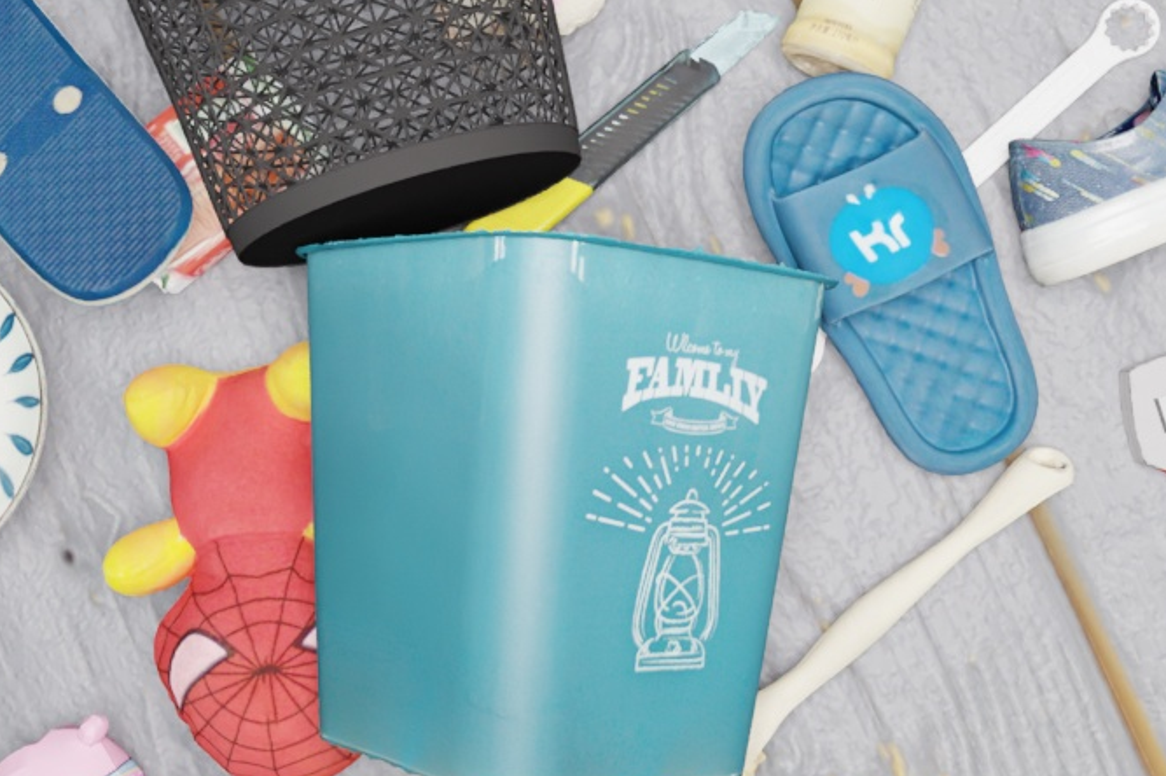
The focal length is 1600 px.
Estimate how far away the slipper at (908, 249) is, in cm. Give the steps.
Edges: (786, 88), (1015, 451)
True size across the line of sight ≈ 20.7 cm
Size in the image = sqrt((1015 - 786)^2 + (451 - 88)^2) = 429 px
Depth = focal length * true size / size in the image = 1600 * 20.7 / 429 = 77.2 cm
